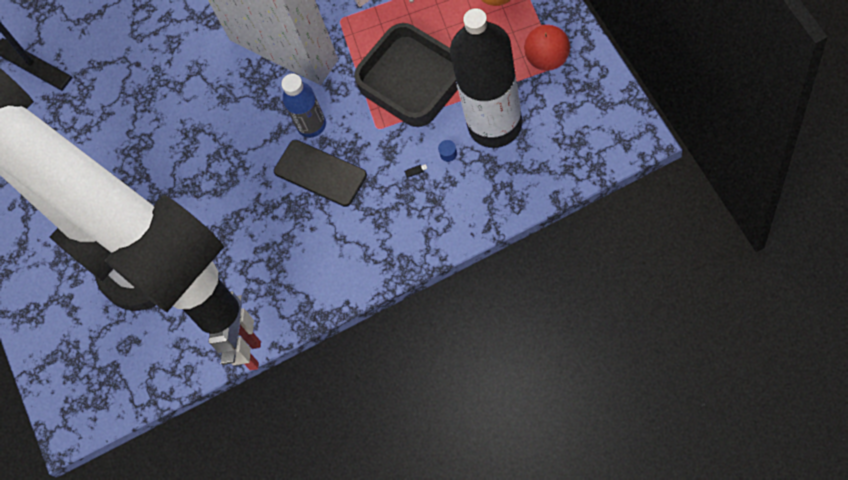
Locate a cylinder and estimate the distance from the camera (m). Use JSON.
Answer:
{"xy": [447, 150], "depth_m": 1.966}

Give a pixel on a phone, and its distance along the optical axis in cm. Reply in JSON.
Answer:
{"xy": [320, 173], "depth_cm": 199.7}

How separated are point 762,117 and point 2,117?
4.125ft

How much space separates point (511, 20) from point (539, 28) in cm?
9.7

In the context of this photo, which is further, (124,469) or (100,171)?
(124,469)

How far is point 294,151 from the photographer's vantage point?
2.019 meters

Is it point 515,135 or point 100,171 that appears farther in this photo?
point 515,135

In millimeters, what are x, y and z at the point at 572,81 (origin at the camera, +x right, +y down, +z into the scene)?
(236, -252, 2006)

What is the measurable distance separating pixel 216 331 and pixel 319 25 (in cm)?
56.6

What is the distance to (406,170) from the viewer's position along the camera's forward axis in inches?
77.96

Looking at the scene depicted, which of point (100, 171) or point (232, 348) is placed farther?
point (232, 348)

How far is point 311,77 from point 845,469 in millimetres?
1240

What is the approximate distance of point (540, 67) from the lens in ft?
6.511

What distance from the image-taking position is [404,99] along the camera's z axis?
203.1 cm

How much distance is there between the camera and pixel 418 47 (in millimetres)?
2064

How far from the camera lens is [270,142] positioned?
2041 mm

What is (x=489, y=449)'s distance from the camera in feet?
8.129

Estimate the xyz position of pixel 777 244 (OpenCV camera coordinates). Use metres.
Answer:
(0.717, 0.009, 2.553)

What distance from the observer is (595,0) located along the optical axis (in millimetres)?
2775
